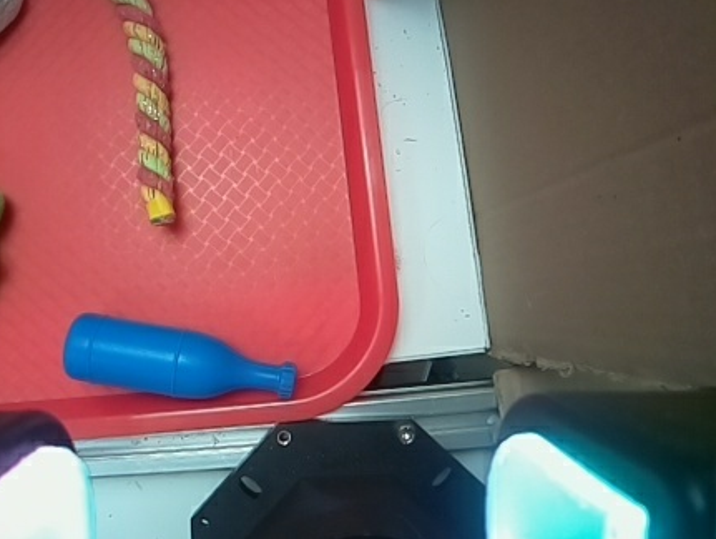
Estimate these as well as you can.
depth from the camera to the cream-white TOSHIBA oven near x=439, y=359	Cream-white TOSHIBA oven not found
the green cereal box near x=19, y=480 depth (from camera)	Green cereal box not found
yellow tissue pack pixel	Yellow tissue pack not visible
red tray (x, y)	x=283, y=40
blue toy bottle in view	Yes
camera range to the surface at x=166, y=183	0.26 m
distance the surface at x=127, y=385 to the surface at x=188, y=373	0.03 m
